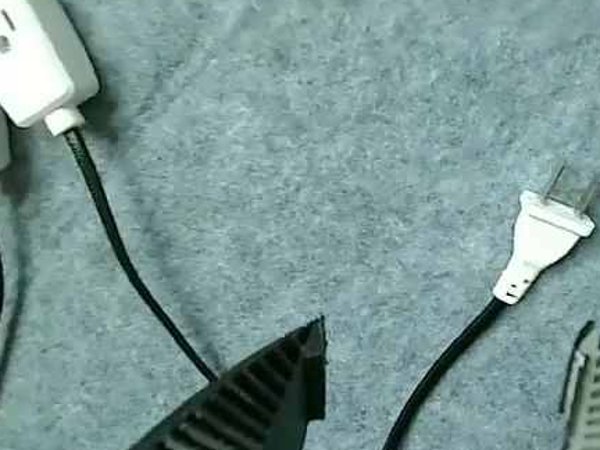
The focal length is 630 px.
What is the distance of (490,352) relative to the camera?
0.23 metres

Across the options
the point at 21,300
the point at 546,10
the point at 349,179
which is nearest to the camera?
the point at 546,10

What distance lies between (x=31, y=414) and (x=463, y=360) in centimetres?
20.2

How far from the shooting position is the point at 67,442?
30.3cm

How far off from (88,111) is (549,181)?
0.17 meters

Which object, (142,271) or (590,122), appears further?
(142,271)

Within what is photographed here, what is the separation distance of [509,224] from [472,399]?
75 mm

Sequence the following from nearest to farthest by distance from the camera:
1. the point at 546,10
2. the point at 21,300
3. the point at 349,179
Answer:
1. the point at 546,10
2. the point at 349,179
3. the point at 21,300

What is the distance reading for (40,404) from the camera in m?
0.30

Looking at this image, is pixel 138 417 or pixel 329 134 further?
pixel 138 417

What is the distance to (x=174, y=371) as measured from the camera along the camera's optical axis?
0.27 metres

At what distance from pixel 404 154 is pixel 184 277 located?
102mm

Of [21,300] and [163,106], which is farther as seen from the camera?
[21,300]

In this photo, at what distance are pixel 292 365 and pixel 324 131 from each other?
0.12m

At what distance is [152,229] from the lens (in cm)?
25.1

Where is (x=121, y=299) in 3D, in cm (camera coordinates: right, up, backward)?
(-7.3, -3.1, -26.6)

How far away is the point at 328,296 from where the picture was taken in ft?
0.79

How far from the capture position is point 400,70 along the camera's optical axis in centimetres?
20.7

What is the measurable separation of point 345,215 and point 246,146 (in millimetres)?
43

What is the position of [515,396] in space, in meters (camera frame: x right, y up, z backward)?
(0.084, -0.067, -0.236)

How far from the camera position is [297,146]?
224 millimetres

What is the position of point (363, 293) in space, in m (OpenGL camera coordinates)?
(0.024, -0.026, -0.237)

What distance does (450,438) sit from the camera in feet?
0.82
